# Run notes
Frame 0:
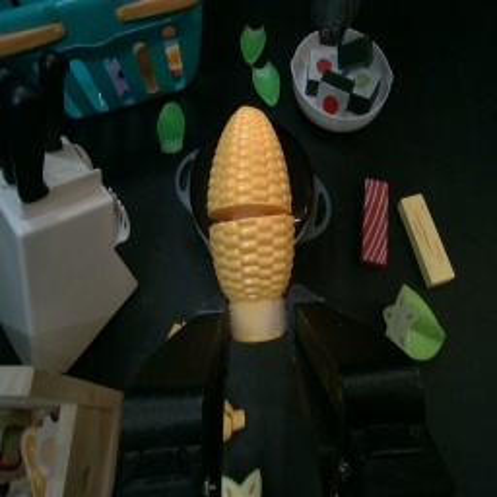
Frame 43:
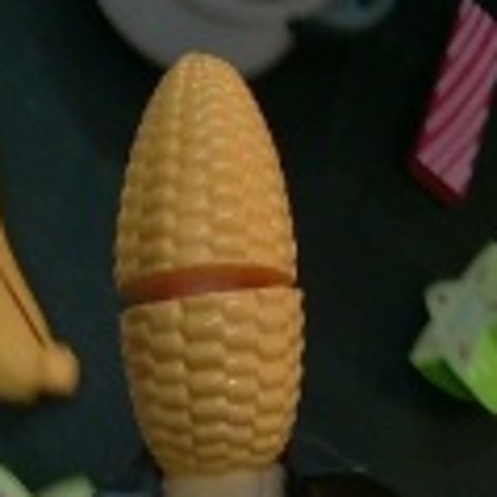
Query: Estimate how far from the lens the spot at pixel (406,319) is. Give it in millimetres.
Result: About 289 millimeters from the camera.
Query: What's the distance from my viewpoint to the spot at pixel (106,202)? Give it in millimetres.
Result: The spot at pixel (106,202) sits about 262 millimeters away.
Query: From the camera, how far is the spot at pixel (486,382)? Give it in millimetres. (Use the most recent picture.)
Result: The depth is 255 millimeters.
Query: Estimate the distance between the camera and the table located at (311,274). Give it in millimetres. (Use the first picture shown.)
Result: Depth: 317 millimeters.
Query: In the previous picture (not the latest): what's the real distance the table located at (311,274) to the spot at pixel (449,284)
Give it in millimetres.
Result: 142 millimeters or so.
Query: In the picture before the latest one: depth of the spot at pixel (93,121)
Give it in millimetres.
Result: Maybe 381 millimeters.
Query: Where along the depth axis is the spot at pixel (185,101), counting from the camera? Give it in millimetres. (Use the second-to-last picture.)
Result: Maybe 389 millimeters.
